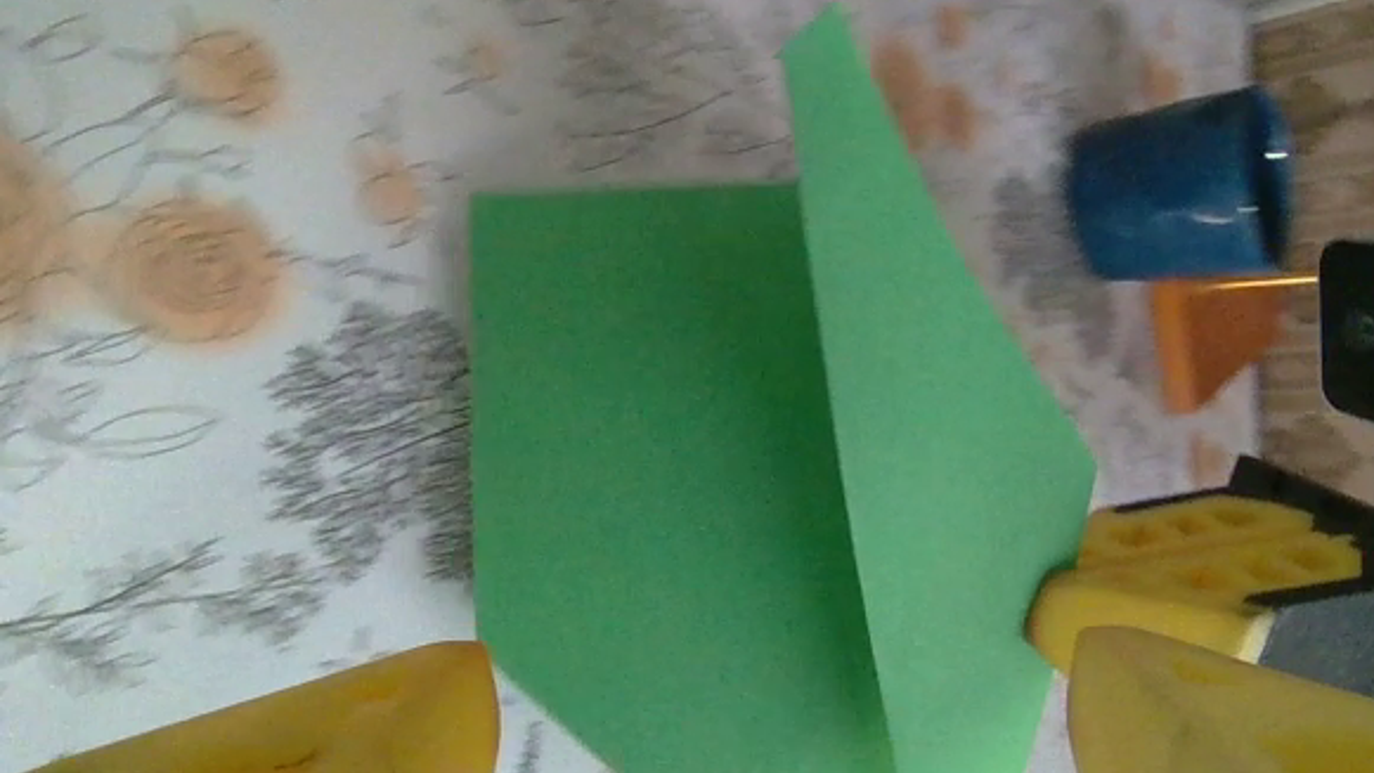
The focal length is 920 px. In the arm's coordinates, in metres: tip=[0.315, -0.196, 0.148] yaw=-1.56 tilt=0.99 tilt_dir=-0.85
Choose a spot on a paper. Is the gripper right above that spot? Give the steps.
Paper: pixel (781, 478)
Going straight down, the gripper lands at: (274, 579)
Gap right in the picture ≈ 0.074 m
Gap up in the picture ≈ 0.018 m
Picture right, in the arm's axes = (cos(yaw), sin(yaw)) = (cos(-1.56), sin(-1.56)) = (0.011, -1.000)
Picture up, in the arm's axes = (-sin(yaw), cos(yaw)) = (1.000, 0.011)
Move = gap right × picture right + gap up × picture up = 0.074 × (0.011, -1.000) + 0.018 × (1.000, 0.011) = (0.019, -0.074) m
New position = tip + move = (0.315, -0.196) + (0.019, -0.074) = (0.334, -0.270) m
Distance to move = √(0.019² + (-0.074)²) = 0.076 m
Lined up (within 0.02 m)? 0.076 ≥ 0.02, so no
